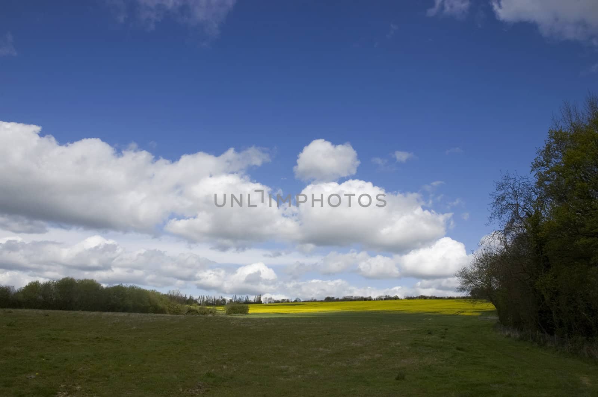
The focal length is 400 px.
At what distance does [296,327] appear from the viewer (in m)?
42.8

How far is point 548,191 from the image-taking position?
31078mm

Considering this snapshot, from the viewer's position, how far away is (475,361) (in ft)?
85.9

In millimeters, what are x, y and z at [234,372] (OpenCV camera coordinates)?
(-3687, 9971, 23016)

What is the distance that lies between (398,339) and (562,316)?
14.0 metres

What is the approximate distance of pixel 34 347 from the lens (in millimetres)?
23688

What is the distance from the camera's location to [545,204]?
106 ft

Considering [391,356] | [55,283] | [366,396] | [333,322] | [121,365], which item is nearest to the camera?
[366,396]

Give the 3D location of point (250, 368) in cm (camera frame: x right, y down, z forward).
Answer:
(-288, 1024, 2416)

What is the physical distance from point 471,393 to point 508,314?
34500 mm

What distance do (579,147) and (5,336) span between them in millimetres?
38975

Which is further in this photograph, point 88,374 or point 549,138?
point 549,138

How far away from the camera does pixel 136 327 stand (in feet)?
117

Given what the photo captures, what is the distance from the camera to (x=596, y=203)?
77.0ft

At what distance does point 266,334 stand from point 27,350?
19.4 metres

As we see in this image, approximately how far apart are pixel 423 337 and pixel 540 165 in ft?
58.5

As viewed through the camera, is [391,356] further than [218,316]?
No

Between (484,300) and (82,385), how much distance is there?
75.8 m

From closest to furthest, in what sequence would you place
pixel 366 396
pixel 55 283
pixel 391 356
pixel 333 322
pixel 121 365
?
pixel 366 396 < pixel 121 365 < pixel 391 356 < pixel 333 322 < pixel 55 283

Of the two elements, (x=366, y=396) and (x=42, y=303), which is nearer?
(x=366, y=396)

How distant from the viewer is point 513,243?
40.6 meters

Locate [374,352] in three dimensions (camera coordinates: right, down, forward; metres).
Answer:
(5.57, 11.40, 29.77)

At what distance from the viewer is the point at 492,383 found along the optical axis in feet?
64.3
